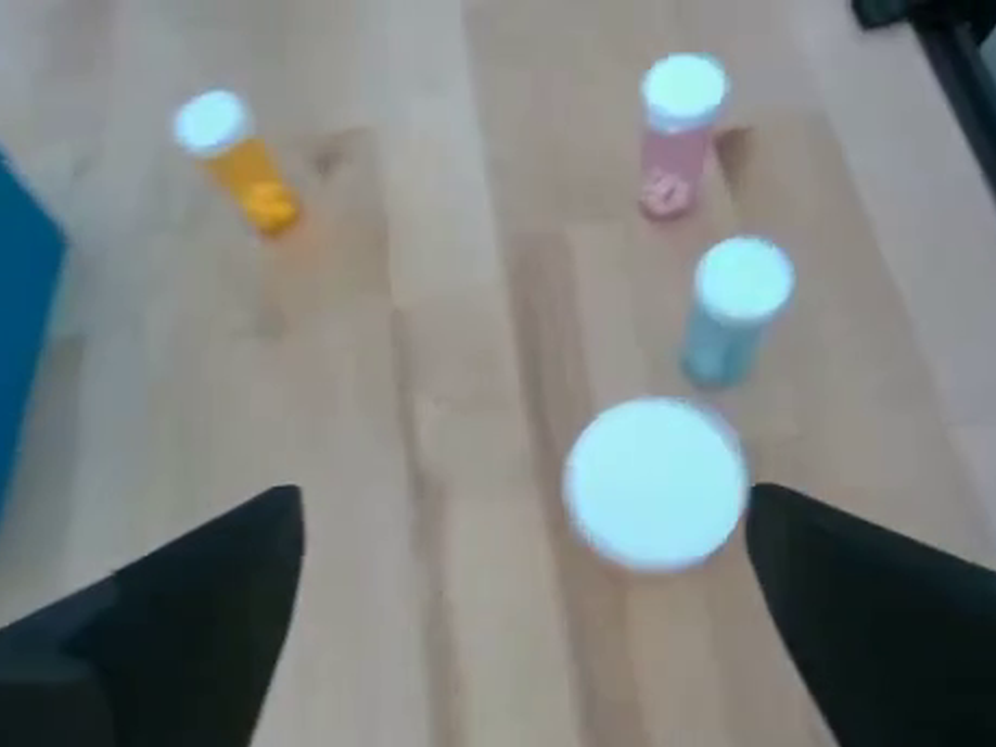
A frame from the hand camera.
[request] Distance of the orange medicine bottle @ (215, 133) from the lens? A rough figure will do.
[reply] 25 centimeters.
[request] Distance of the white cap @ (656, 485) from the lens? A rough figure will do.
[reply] 18 centimeters.
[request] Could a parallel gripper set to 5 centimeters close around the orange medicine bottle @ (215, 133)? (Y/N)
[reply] Y.
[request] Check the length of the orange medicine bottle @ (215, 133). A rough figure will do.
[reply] 6 centimeters.
